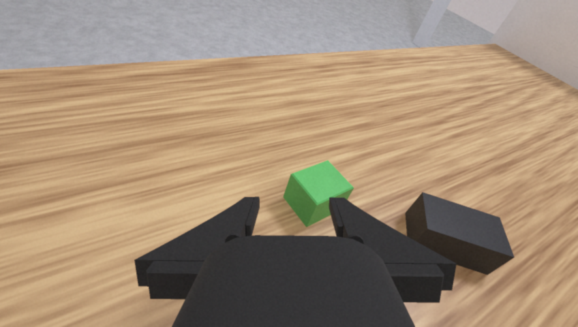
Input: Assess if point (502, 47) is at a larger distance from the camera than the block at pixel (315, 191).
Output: yes
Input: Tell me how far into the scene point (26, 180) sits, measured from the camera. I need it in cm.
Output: 17cm
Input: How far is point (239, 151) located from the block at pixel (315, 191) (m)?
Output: 0.07m
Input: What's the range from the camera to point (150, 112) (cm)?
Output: 23cm
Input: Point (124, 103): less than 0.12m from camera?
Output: no
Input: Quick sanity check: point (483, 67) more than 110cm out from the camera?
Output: no
